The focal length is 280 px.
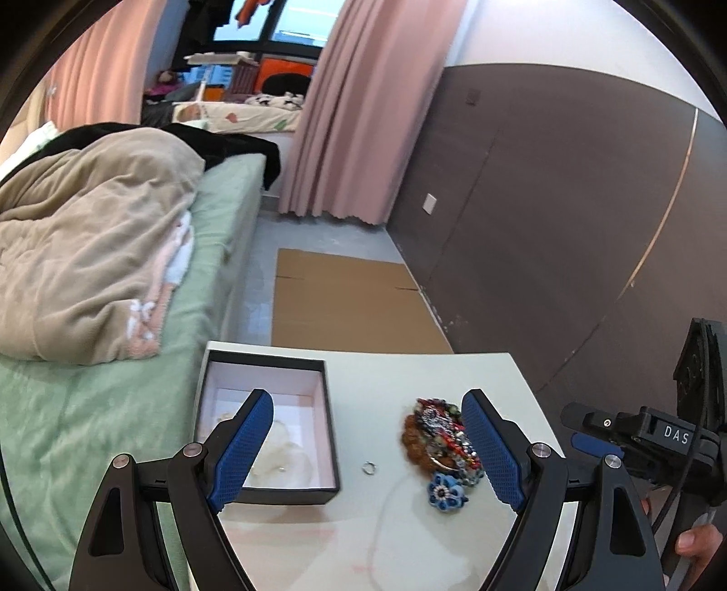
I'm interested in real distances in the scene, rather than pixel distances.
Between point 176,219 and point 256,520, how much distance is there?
48.0 cm

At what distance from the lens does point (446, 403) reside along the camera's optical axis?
0.314 meters

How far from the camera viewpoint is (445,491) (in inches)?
8.15

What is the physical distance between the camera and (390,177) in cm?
145.8

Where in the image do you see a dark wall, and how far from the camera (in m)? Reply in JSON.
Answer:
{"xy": [568, 205], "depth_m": 0.593}

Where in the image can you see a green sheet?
[91,432]

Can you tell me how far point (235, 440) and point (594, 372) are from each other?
29.59 inches

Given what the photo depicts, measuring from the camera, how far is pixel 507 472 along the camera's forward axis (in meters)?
0.069

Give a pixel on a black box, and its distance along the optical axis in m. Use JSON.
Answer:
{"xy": [302, 442], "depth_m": 0.232}

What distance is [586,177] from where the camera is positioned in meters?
0.519

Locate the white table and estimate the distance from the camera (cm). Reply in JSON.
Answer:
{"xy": [409, 378], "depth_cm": 32.9}

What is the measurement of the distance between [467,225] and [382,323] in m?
0.526

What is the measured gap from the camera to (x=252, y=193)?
0.781 meters

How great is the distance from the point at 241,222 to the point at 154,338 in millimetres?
478

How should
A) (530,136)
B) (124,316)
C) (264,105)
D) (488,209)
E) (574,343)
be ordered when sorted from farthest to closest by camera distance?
(264,105)
(488,209)
(530,136)
(574,343)
(124,316)

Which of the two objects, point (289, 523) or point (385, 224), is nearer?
point (289, 523)

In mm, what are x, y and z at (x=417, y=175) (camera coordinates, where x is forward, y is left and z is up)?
(1418, -292, 792)

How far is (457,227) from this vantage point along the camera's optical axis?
109.7 centimetres

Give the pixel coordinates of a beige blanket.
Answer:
(82, 255)

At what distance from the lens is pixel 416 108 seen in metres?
1.193

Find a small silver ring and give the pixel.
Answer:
[369, 467]

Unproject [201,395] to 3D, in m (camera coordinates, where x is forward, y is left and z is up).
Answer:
(0.178, 0.124, -0.060)

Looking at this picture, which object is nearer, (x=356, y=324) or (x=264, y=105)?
(x=356, y=324)
